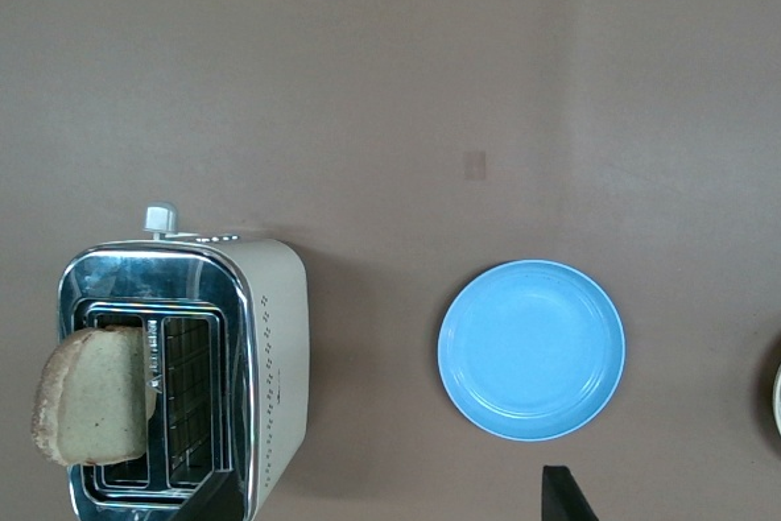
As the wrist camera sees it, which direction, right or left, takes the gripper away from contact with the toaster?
Right
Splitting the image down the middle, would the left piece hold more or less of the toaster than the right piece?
More
